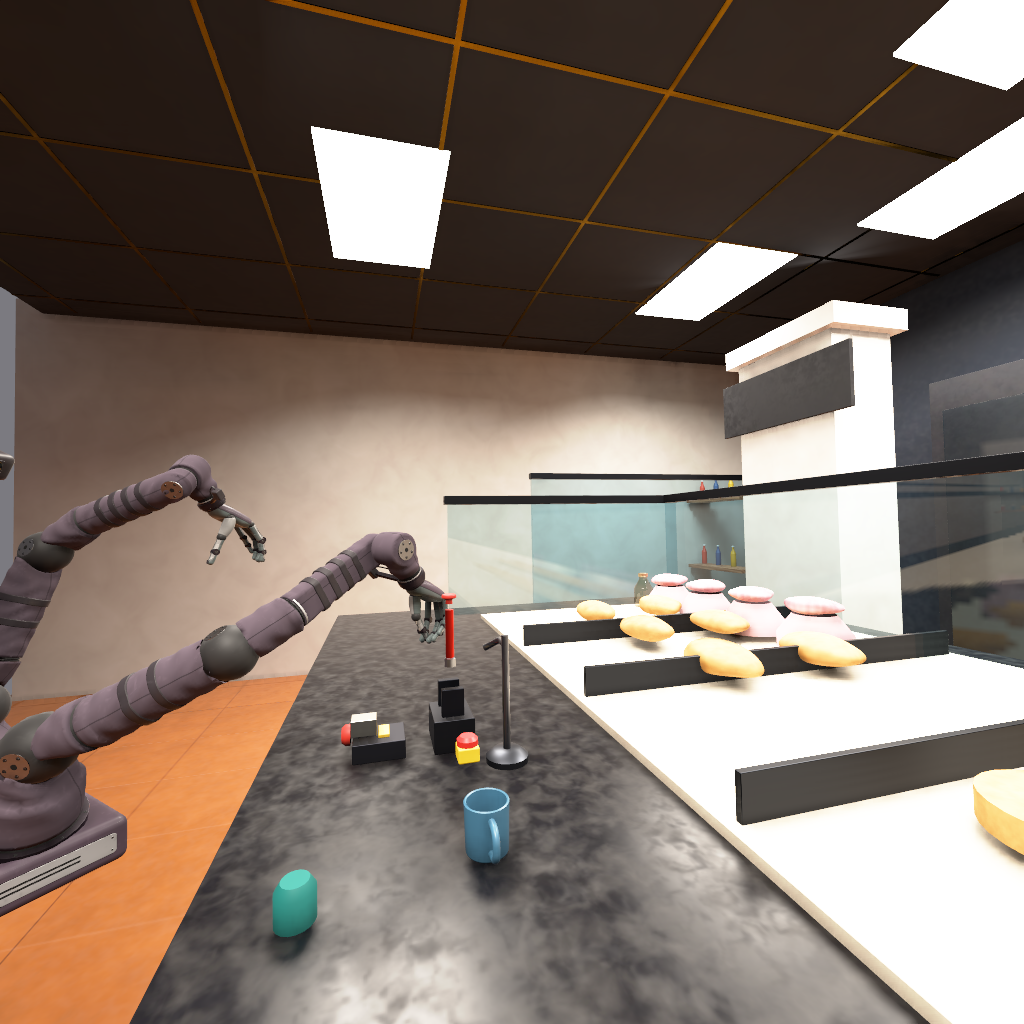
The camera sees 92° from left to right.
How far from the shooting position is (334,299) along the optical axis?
4299mm

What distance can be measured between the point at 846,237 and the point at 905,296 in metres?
1.440

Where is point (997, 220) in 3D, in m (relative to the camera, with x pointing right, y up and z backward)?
(3.329, 1.999, -3.348)

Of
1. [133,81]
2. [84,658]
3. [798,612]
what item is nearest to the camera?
[798,612]

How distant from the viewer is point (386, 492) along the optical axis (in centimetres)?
518.4

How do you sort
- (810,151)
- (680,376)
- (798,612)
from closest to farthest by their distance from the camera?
(798,612), (810,151), (680,376)

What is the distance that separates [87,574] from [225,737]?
236.0 cm

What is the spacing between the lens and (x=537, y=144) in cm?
259.9

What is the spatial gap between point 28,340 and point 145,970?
17.141 ft

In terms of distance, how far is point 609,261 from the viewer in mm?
3769

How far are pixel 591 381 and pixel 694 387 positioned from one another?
1.416 m

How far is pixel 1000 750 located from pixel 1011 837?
328 mm

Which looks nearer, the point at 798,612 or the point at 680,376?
the point at 798,612

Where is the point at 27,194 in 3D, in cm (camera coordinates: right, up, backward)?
(-287.9, 188.6, -290.1)

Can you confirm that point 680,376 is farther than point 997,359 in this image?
Yes

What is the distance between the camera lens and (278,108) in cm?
234.5

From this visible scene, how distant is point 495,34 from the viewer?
2.014 m

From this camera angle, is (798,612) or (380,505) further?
(380,505)

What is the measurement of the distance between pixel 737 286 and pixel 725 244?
73.7 centimetres

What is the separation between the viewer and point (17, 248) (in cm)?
344.2

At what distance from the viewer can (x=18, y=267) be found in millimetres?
3686

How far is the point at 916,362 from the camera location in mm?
4313

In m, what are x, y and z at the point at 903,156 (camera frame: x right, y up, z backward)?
(2.196, 1.994, -2.738)
